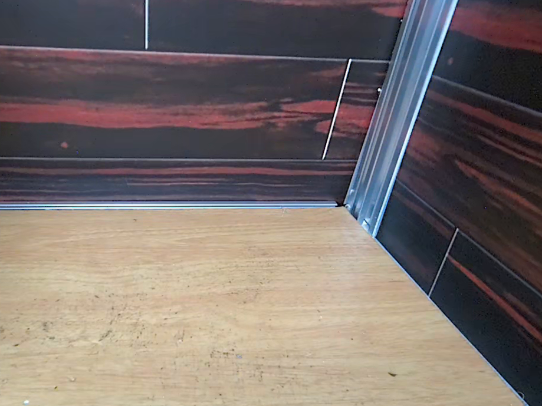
The distance between the lens and the spot at (483,111) is 42.4 cm.
The distance between the lens and the spot at (229,227) is 43.1 cm.
The distance between the lens and the spot at (463,40) is 45.1 cm.
